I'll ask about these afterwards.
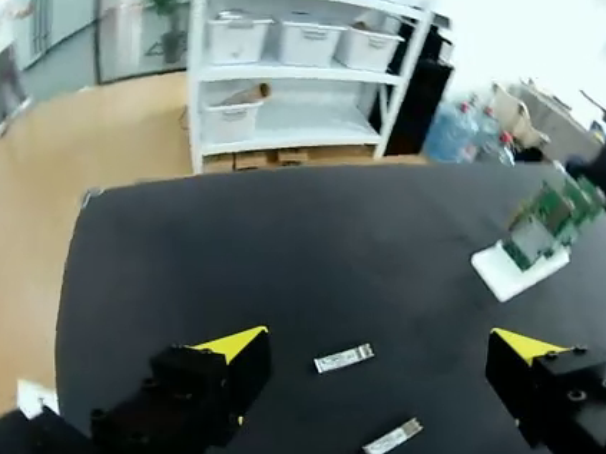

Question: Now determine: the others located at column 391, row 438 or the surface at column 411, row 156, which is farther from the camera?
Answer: The surface at column 411, row 156.

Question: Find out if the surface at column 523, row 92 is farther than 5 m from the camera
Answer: No.

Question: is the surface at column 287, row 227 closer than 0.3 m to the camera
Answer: No.

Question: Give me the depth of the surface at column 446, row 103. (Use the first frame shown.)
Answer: Approx. 1.87 m.

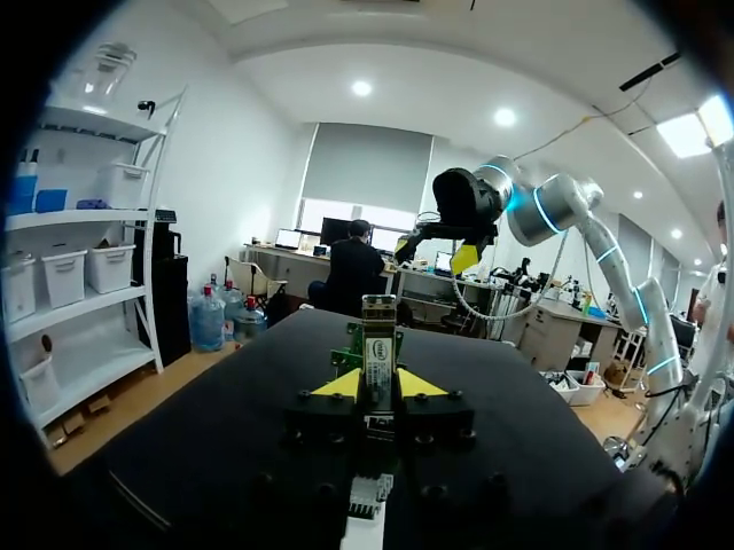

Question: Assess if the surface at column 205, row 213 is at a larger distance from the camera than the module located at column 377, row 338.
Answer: Yes.

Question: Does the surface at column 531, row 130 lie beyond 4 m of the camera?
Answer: No.

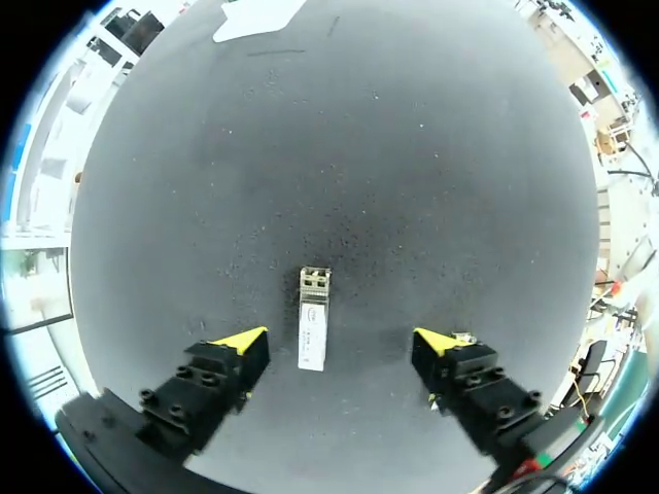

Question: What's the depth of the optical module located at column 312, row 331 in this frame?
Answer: Approx. 0.10 m.

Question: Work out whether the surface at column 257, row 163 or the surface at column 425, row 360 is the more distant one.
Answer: The surface at column 257, row 163.

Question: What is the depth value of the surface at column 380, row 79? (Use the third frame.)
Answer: Approx. 0.11 m.

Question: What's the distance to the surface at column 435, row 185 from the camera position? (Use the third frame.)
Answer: Approx. 0.11 m.

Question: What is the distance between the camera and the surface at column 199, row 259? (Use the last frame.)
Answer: Approx. 0.11 m.

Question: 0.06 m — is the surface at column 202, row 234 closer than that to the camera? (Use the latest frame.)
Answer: No.

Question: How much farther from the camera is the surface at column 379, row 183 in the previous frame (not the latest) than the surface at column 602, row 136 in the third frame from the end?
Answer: 1.49 m.

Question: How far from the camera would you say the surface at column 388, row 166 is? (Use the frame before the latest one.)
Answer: Approx. 2.93 m.

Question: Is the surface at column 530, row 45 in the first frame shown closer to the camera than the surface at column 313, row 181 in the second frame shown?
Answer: Yes.

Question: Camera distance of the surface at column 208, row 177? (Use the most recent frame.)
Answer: Approx. 0.11 m.

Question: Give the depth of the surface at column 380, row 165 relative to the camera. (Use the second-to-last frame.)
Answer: Approx. 2.94 m.

